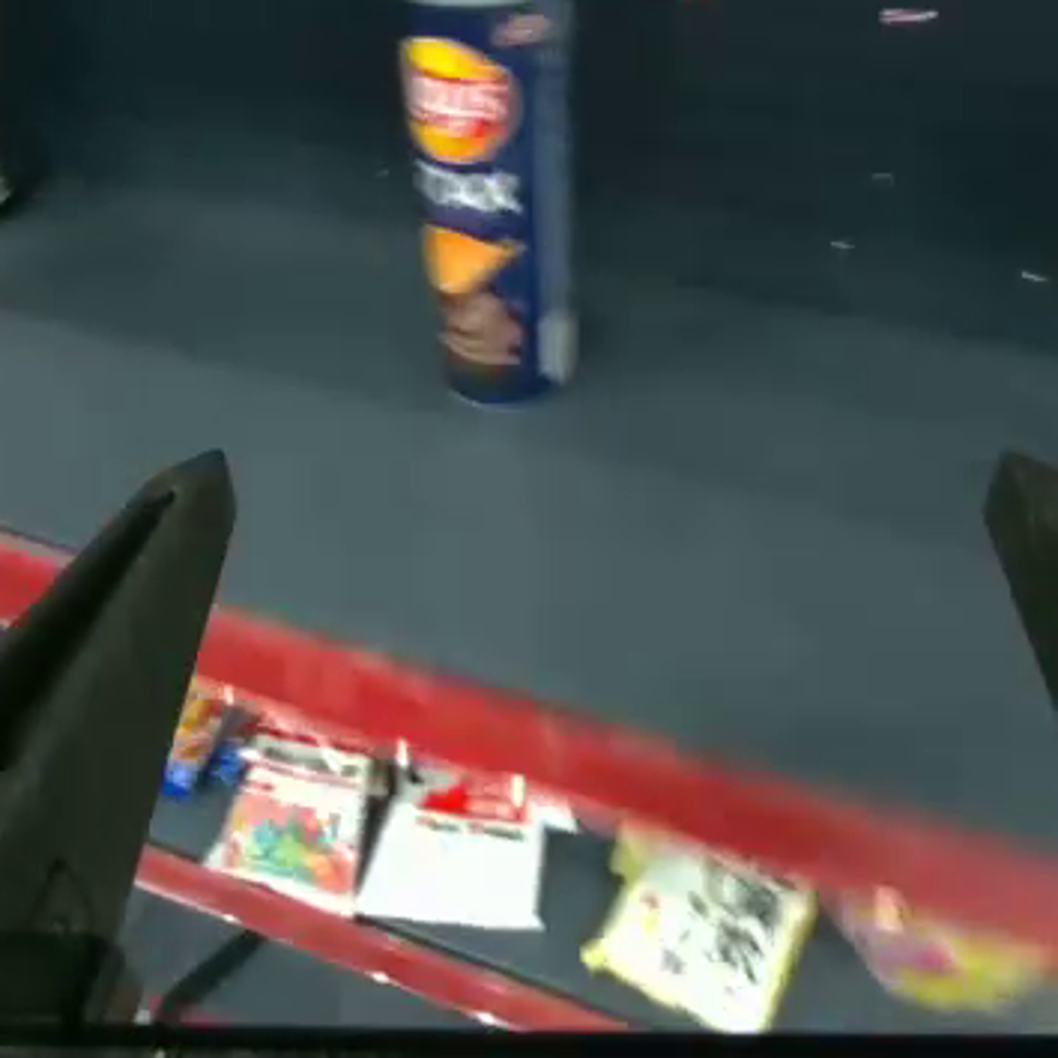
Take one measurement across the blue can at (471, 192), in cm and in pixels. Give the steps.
Actual size ≈ 6.5 cm
Endpoints: (418, 193), (571, 191)
Size in the image = √((571 − 418)² + (193 − 191)²) = 153 px
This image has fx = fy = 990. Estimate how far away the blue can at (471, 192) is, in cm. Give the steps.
Depth = focal length × actual size ÷ size in the image = 990 × 6.5 ÷ 153 = 42.1 cm
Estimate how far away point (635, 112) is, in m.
0.533
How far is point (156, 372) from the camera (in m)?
0.541
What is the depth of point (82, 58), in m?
0.630
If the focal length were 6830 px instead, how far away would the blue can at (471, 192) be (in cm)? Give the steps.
Depth = focal length × actual size ÷ size in the image = 6830 × 6.5 ÷ 153 = 290.2 cm
